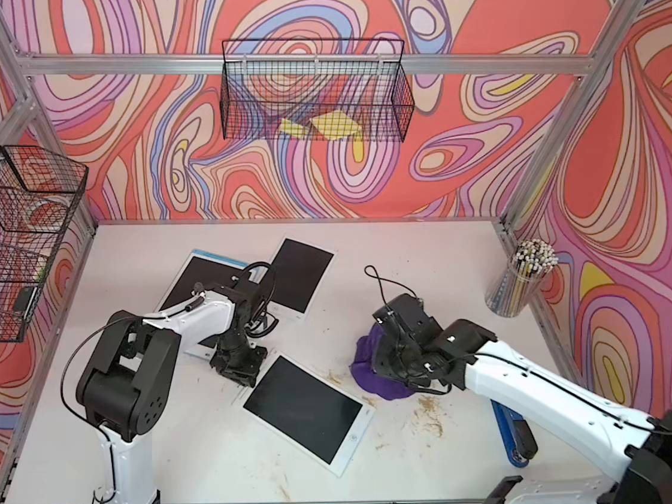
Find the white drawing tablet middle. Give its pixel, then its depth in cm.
(297, 268), 113.4 cm
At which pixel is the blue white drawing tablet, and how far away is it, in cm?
(214, 270), 112.7 cm
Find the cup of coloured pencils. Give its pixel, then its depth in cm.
(512, 288), 97.0 cm
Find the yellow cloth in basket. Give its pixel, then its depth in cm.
(335, 125), 92.6 cm
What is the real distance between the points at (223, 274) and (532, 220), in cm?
83.0
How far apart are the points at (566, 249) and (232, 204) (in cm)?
83.7
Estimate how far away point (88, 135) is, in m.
1.061
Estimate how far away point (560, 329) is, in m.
1.062
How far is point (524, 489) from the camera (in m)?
0.641
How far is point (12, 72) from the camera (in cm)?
89.7
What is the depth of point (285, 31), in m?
0.887
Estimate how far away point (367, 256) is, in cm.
115.1
